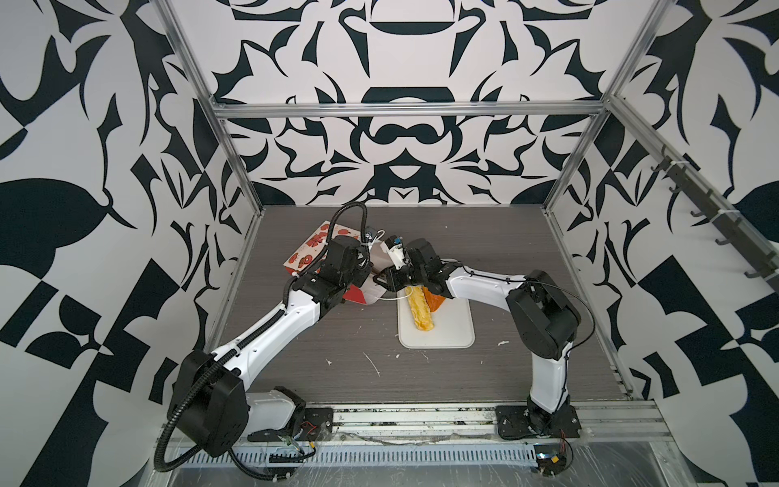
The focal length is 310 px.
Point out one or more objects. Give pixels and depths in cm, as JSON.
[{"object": "white slotted cable duct", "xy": [249, 456], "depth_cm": 71.3}]
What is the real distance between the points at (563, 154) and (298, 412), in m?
1.138
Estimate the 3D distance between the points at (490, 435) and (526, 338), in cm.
35.0
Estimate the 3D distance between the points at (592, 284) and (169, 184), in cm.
129.1
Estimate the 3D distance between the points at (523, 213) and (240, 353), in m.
1.121
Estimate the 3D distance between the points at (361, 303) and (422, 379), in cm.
26.1
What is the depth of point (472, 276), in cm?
64.6
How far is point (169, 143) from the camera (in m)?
0.790
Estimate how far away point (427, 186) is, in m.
1.208
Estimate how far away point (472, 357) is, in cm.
86.0
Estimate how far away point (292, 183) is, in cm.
118.8
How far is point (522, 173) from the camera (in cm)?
116.7
